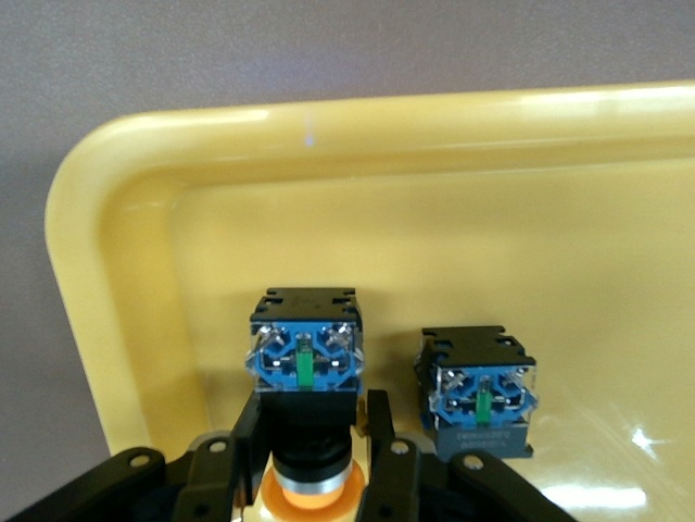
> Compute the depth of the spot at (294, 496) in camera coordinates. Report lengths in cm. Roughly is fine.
I'd say 14 cm.
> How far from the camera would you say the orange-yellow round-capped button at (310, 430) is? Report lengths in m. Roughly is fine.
Somewhere near 0.14 m.
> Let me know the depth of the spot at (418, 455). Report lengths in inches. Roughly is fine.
The camera is 4 in from the spot at (418, 455).
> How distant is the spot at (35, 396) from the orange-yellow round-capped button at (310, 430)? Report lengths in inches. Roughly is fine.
It comes to 4 in.
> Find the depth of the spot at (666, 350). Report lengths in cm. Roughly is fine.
Roughly 17 cm from the viewpoint.
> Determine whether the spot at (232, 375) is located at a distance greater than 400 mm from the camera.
no
